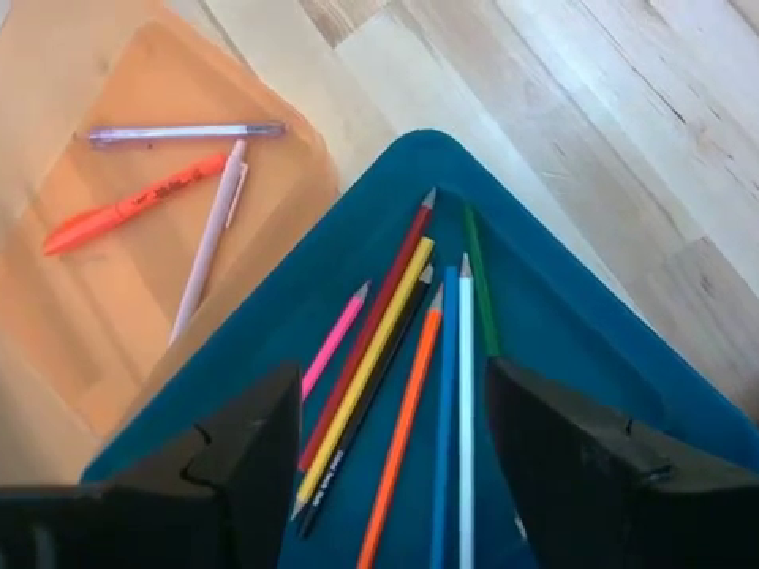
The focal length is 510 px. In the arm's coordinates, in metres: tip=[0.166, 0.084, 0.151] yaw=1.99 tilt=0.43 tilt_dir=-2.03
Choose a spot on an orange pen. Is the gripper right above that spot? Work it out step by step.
Orange pen: at (95, 222)
Going straight down, the gripper lands at: (451, 312)
Gap right in the image: about -0.219 m
Gap up in the image: about 0.053 m
Image right, in the arm's axes = (cos(yaw), sin(yaw)) = (cos(1.99), sin(1.99)) = (-0.407, 0.913)
Image up, in the arm's axes = (-sin(yaw), cos(yaw)) = (-0.913, -0.407)
Move = gap right * image right + gap up * image up = -0.219 * (-0.407, 0.913) + 0.053 * (-0.913, -0.407) = (0.041, -0.222) m
Goal = tip + move = (0.166, 0.084) + (0.041, -0.222) = (0.207, -0.138) m
Distance to move = sqrt(0.041^2 + (-0.222)^2) = 0.226 m
Lined up (within 0.02 m)? 0.226 >= 0.02, so no
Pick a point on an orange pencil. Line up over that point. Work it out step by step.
Orange pencil: at (432, 321)
Going straight down, the gripper lands at: (451, 312)
Gap right in the image: about -0.010 m
Gap up in the image: about -0.004 m
Image right, in the arm's axes = (cos(yaw), sin(yaw)) = (cos(1.99), sin(1.99)) = (-0.407, 0.913)
Image up, in the arm's axes = (-sin(yaw), cos(yaw)) = (-0.913, -0.407)
Move = gap right * image right + gap up * image up = -0.010 * (-0.407, 0.913) + (-0.004) * (-0.913, -0.407) = (0.008, -0.008) m
Goal = tip + move = (0.166, 0.084) + (0.008, -0.008) = (0.174, 0.076) m
Distance to move = sqrt(0.008^2 + (-0.008)^2) = 0.011 m
Lined up before the move (within 0.02 m)? 0.011 < 0.02, so yes
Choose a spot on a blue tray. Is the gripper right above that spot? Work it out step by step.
Blue tray: at (576, 337)
Going straight down, the gripper lands at: (451, 312)
Gap right in the image: about 0.061 m
Gap up in the image: about -0.012 m
Image right, in the arm's axes = (cos(yaw), sin(yaw)) = (cos(1.99), sin(1.99)) = (-0.407, 0.913)
Image up, in the arm's axes = (-sin(yaw), cos(yaw)) = (-0.913, -0.407)
Move = gap right * image right + gap up * image up = 0.061 * (-0.407, 0.913) + (-0.012) * (-0.913, -0.407) = (-0.014, 0.061) m
Goal = tip + move = (0.166, 0.084) + (-0.014, 0.061) = (0.152, 0.145) m
Distance to move = sqrt((-0.014)^2 + 0.061^2) = 0.063 m
Lined up (within 0.02 m)? 0.063 >= 0.02, so no
